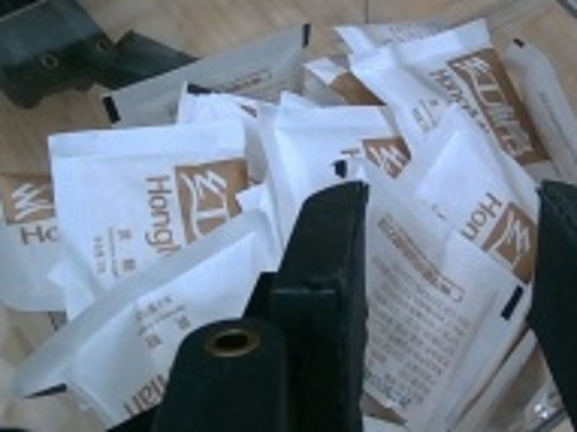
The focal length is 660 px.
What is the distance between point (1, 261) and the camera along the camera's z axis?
0.172 metres

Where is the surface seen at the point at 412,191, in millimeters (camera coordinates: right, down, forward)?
(33, -6, 171)

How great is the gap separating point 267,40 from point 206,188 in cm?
5.9

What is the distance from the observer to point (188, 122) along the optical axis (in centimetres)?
19.4

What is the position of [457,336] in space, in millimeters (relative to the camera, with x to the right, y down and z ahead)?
(43, 31, 162)

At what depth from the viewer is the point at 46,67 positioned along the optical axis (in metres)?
0.189

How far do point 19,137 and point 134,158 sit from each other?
40mm

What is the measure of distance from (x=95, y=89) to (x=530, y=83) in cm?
12.9

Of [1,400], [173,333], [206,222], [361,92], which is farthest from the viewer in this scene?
[361,92]

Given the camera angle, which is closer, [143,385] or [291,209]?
[143,385]

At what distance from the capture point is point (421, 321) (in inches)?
6.30

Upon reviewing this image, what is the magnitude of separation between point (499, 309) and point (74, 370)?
97 mm

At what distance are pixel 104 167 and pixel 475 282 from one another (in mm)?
101

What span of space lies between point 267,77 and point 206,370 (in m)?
0.161

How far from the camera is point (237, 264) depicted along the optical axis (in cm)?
15.6

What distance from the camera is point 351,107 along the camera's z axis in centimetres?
19.2

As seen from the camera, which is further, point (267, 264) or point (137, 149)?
point (137, 149)

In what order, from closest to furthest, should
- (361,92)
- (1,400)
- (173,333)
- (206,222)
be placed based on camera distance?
(1,400) < (173,333) < (206,222) < (361,92)

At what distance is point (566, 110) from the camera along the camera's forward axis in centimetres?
16.5

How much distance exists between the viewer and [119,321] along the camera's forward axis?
5.96 inches

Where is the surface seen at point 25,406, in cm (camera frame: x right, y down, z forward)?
(-5.1, 3.7, 14.1)

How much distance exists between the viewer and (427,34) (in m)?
0.214

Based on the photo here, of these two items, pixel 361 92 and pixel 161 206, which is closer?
pixel 161 206
